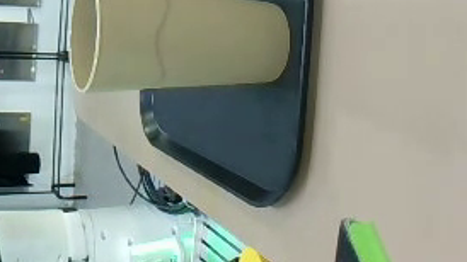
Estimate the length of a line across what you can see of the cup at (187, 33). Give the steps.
Actual span ≈ 17.0 cm
Edges: (72, 33), (288, 33)
Apparent span = 288 − 72 = 216 px
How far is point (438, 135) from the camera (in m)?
0.330
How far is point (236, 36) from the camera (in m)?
0.456
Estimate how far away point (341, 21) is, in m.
0.419
